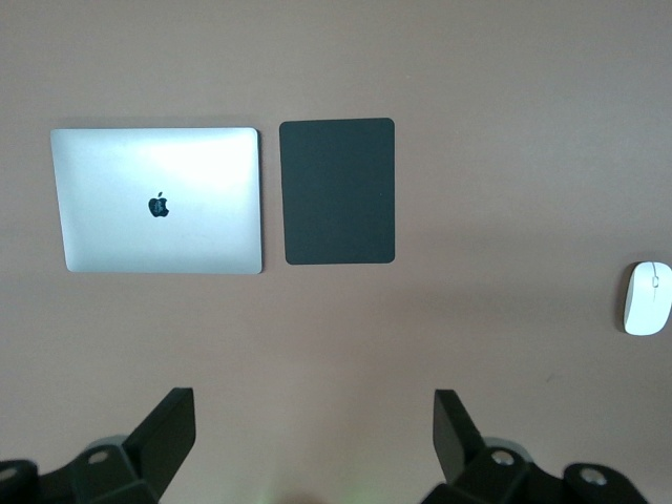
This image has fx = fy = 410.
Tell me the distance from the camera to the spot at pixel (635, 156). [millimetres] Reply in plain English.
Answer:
573 mm, roughly.
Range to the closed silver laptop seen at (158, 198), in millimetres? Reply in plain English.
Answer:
It's roughly 598 mm from the lens.
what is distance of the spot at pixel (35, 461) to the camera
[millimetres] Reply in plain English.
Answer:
That's 687 mm.
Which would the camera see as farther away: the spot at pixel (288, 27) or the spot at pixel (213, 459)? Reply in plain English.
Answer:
The spot at pixel (213, 459) is the more distant one.
